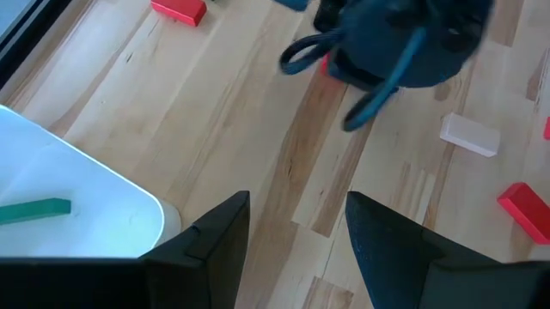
Q1. To bring the green block near (26, 211) toward the red block near (520, 201), should the gripper drag it rightward in the image?
(A) yes
(B) no
A1. (A) yes

Q2. To tap the red block near (520, 201) on the edge nearest to the gripper, which edge should the gripper aim for, right or left as seen by the camera?
(A) right
(B) left
A2. (B) left

Q3. Would turning the camera left swing it away from or toward the plain wooden block near (465, 132)?
(A) toward
(B) away from
A3. (B) away from

Q4. Imagine looking back at the camera from the far side of the scene. Would the green block near (26, 211) be on your left or right compared to the plain wooden block near (465, 132)?
(A) left
(B) right
A4. (B) right

Q5. If the photo were read like a map with north at the top, which of the green block near (26, 211) or the plain wooden block near (465, 132) would be further south?
(A) the plain wooden block
(B) the green block
A5. (B) the green block

